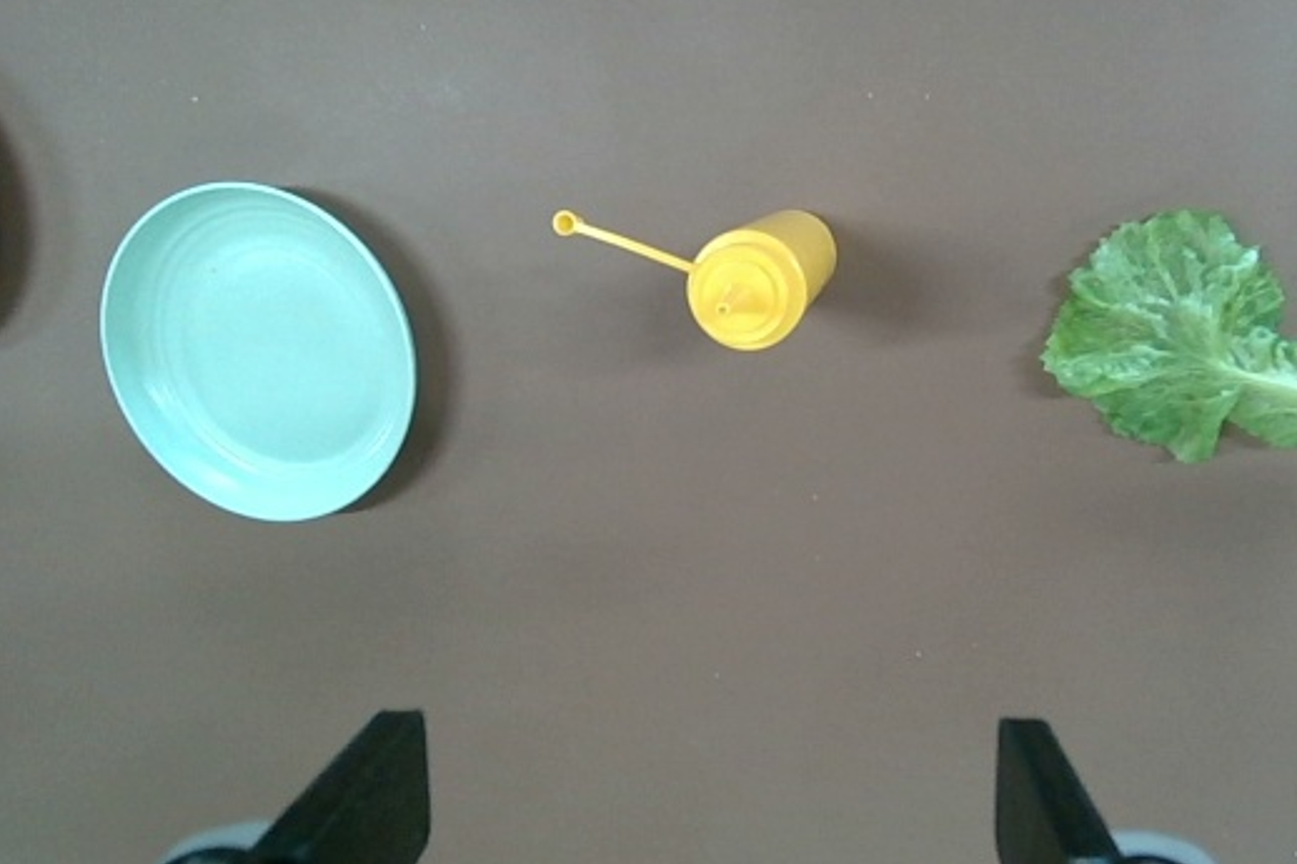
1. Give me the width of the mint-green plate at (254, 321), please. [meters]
0.198 meters.
